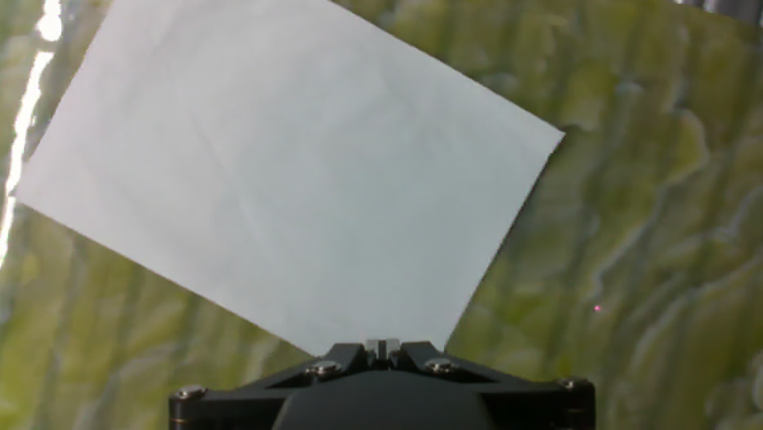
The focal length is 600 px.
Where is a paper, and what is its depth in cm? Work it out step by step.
Location: (282, 159)
Edges: (88, 54), (485, 267)
Size in pixels = √((485 - 88)² + (267 - 54)²) = 451 px
Real size ≈ 29.4 cm
Depth = focal length · real size / size in pixels = 600 · 29.4 / 451 = 39.1 cm
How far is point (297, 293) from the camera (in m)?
0.399
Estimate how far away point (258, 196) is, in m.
0.396
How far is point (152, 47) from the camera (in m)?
0.392
